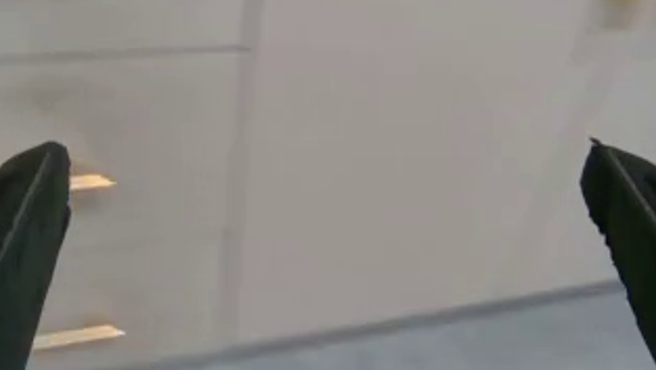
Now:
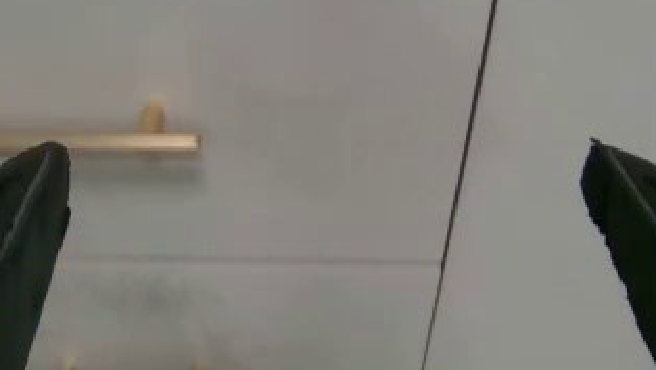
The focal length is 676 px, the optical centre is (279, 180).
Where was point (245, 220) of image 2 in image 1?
[109, 16]
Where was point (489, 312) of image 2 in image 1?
[268, 88]
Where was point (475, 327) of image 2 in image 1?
[260, 103]
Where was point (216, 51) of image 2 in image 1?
out of view
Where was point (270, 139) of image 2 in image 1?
out of view
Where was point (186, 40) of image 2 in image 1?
out of view
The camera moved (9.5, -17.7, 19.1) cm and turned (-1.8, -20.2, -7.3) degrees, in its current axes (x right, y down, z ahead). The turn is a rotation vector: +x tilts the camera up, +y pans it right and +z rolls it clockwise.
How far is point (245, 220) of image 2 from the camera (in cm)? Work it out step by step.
Same point in image 1: (109, 16)
Lens distortion: small
With the camera's turn undone = (109, 16) rotated by (1.8, 20.2, 7.3) degrees = (373, -8)
Parallax in y = -8 - 220 = -228 px
Pixels from centre = -8 - 180 = -188 px
Depth = (focal length · move down - pixels from centre · move ahead) / parallax = (676 · (-17.7) - (-188) · 19.1) / (-228) = (-11965.2 - (-3590.8)) / (-228) = -8374.4 / (-228) = 36.7 cm
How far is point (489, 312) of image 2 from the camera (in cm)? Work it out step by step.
Same point in image 1: (268, 88)
Lens distortion: small
With the camera's turn undone = (268, 88) rotated by (1.8, 20.2, 7.3) degrees = (530, 75)
Parallax in y = 75 - 312 = -237 px
Pixels from centre = 75 - 180 = -105 px
Depth = (focal length · move down - pixels from centre · move ahead) / parallax = (676 · (-17.7) - (-105) · 19.1) / (-237) = (-11965.2 - (-2005.5)) / (-237) = -9959.7 / (-237) = 42.0 cm
